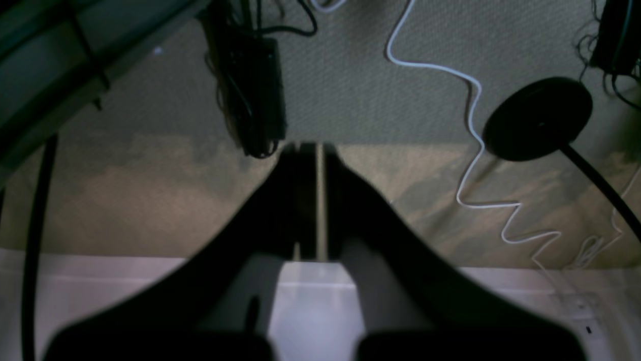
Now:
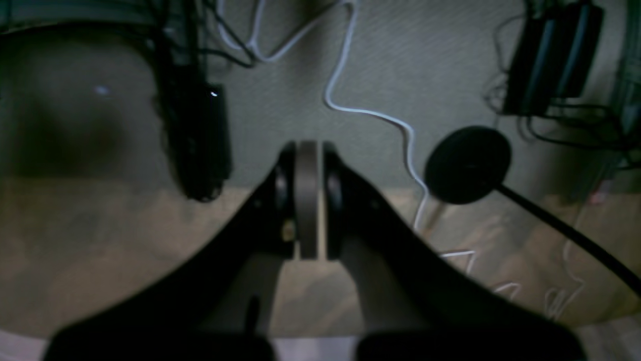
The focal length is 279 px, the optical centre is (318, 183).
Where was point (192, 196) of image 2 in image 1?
[249, 152]
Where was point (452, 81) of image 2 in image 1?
[541, 26]
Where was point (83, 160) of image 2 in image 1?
[146, 117]
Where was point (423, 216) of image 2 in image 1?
[474, 170]
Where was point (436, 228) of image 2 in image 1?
[485, 181]
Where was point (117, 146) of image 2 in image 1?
[175, 104]
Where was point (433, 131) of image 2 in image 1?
[503, 85]
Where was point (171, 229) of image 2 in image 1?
[231, 177]
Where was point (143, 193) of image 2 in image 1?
[204, 147]
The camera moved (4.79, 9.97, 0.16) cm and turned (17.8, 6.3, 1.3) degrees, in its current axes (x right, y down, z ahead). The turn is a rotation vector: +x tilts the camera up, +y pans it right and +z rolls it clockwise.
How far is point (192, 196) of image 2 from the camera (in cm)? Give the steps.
Match in image 1: (249, 152)
Lens distortion: small
Without the rotation = (249, 152) rotated by (-17.8, -6.3, -1.3) degrees = (214, 242)
Parallax in y = 242 - 196 = 46 px
Pixels from centre = 242 - 183 = 59 px
Depth = (focal length × move down - pixels from centre × move ahead) / parallax = (279 × 9.97 - 59 × 0.16) / 46 = (2781.63 - 9.44) / 46 = 2772.19 / 46 = 60.3 cm
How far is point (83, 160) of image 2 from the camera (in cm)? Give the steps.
Match in image 1: (146, 117)
Lens distortion: small
Without the rotation = (146, 117) rotated by (-17.8, -6.3, -1.3) degrees = (105, 208)
Parallax in y = 208 - 160 = 48 px
Pixels from centre = 208 - 183 = 25 px
Depth = (focal length × move down - pixels from centre × move ahead) / parallax = (279 × 9.97 - 25 × 0.16) / 48 = (2781.63 - 4) / 48 = 2777.63 / 48 = 57.9 cm
